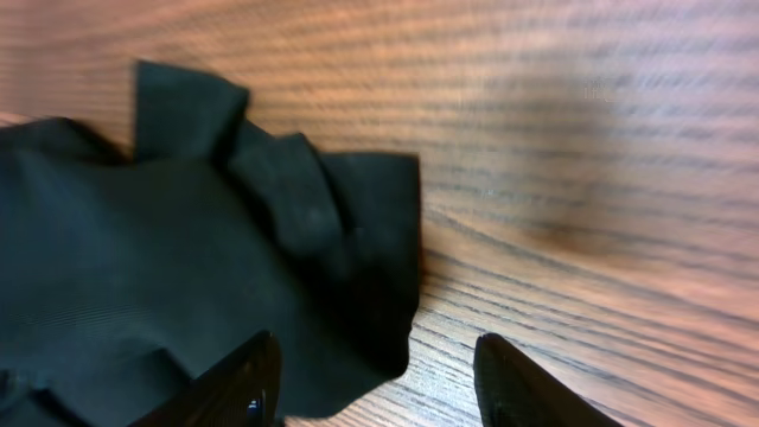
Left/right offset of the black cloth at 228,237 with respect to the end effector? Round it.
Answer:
Left: 5 centimetres.
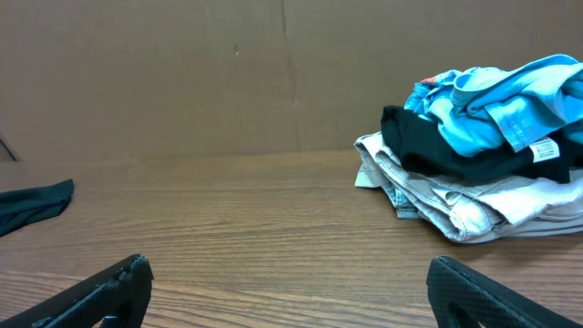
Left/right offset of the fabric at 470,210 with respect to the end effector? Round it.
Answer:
Right: 19 centimetres.
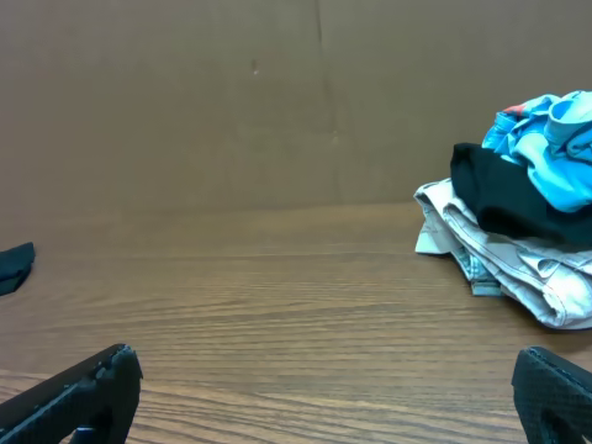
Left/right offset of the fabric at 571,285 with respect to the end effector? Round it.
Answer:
Right: 19 centimetres.
